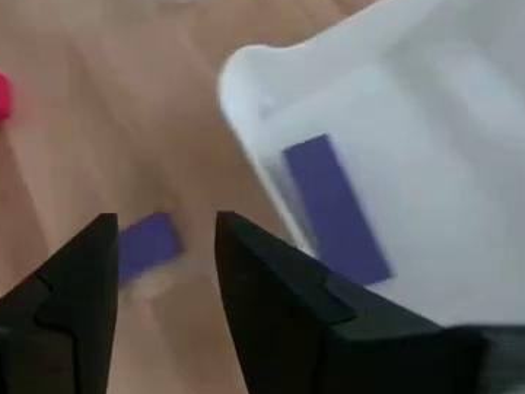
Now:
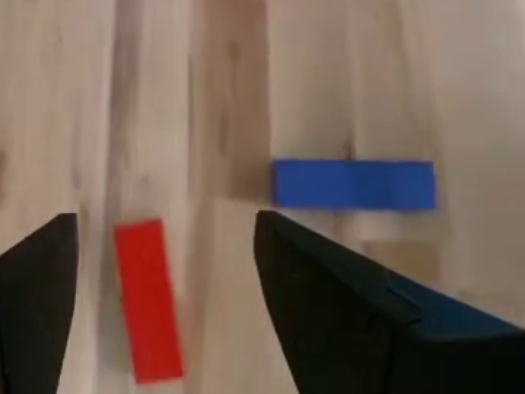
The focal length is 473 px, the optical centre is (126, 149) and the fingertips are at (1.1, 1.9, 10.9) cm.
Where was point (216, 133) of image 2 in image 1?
[11, 264]
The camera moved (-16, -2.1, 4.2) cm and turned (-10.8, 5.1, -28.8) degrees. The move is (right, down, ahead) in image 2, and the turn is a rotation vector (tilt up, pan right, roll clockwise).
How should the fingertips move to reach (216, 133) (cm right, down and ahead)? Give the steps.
Match in image 1: (11, 264)
Lens distortion: small
Corrected for the turn = (11, 264) rotated by (10.8, -5.1, 28.8) degrees = (-51, 98)
Disparity in x = -51 - 216 = -267 px
Pixels from centre = -51 - 126 = -177 px
Depth = (focal length · move right - pixels from centre · move ahead) / disparity = (473 · (-16) - (-177) · 4.2) / (-267) = (-7568 - (-743.4)) / (-267) = -6824.6 / (-267) = 25.6 cm
Right of the camera = (x - centre x) · depth / focal length = (216 - 126) · 25.6 / 473 = 4.9 cm
Down from the camera = (y - centre y) · depth / focal length = (133 - 149) · 25.6 / 473 = -0.9 cm
From the fingertips = (right, down, depth) - fingertips = (4.9, -0.9, 25.6) - (1.1, 1.9, 10.9) = (3.8, -2.8, 14.7) cm
If I closed now, would that point be between the fingertips? no
